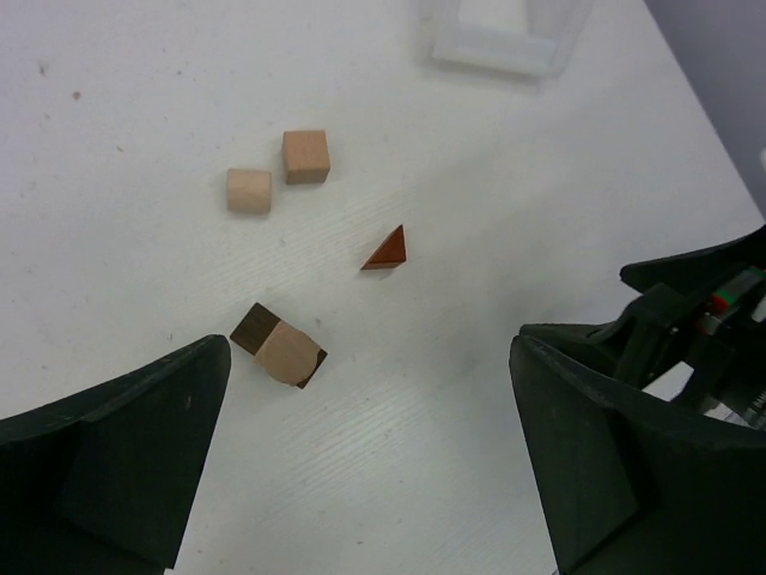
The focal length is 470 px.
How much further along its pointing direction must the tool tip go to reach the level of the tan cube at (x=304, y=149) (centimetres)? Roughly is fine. 22 cm.
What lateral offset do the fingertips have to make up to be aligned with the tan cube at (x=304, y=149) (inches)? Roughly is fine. 2 in to the left.
